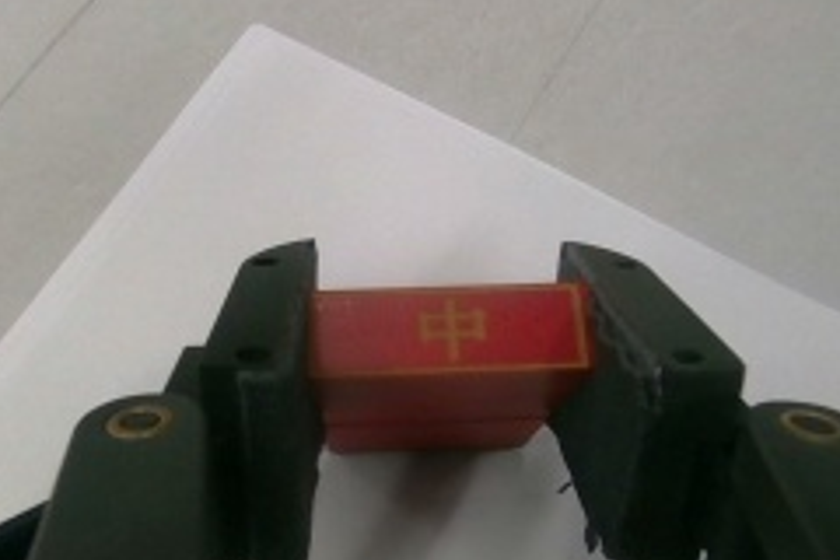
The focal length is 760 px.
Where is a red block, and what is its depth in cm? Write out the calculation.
Position in the image: (449, 365)
Edge pixels: (313, 371), (589, 363)
Size in pixels = √((589 − 313)² + (371 − 363)²) = 276 px
Real size ≈ 3.0 cm
Distance from the camera = focal length × real size / size in pixels = 760 × 3.0 / 276 = 8.3 cm
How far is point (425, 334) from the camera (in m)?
0.080
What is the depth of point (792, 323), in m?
0.131
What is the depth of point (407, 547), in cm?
12.1
